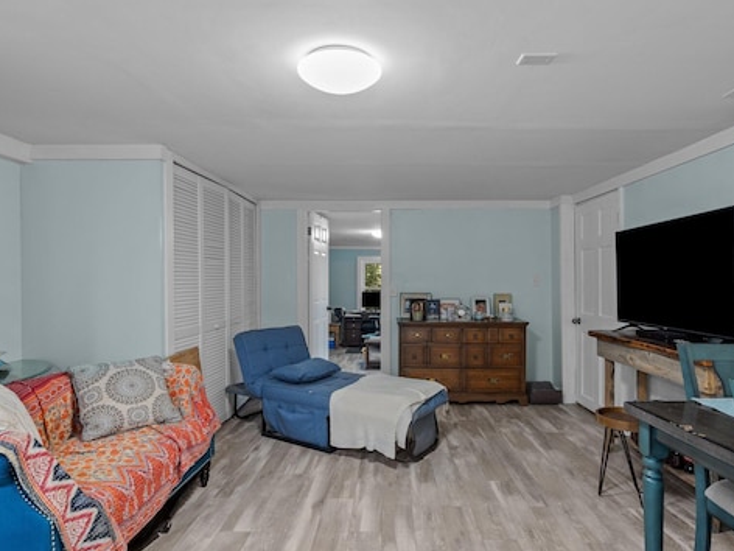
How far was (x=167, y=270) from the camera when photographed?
339 centimetres

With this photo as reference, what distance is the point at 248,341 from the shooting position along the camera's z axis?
4.05m

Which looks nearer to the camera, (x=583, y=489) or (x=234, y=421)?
(x=583, y=489)

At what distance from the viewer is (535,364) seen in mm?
5391

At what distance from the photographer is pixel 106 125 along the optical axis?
2.94 metres

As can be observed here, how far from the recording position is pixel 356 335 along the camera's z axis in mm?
9424

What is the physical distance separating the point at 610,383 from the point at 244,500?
2790mm

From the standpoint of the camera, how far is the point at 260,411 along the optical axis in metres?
4.73

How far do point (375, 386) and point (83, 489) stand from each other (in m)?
2.15

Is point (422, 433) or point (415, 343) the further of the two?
point (415, 343)

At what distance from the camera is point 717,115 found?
103 inches

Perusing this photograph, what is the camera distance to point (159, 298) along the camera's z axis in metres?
3.36

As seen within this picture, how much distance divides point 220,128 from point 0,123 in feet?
4.14

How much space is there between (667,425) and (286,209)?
14.8ft

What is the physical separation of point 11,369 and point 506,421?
380 centimetres

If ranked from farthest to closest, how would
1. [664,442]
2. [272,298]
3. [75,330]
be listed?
[272,298]
[75,330]
[664,442]

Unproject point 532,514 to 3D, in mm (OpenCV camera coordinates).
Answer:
(927, 1334, 2590)

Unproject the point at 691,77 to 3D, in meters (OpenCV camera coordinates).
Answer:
(1.47, -0.89, 2.14)

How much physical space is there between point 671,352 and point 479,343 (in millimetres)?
2306

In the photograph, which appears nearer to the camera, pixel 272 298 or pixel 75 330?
pixel 75 330

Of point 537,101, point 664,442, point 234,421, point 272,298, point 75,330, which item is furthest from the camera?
point 272,298

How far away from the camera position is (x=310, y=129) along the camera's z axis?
9.68 feet

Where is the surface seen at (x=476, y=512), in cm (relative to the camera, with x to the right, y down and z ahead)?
(62, 134, 262)
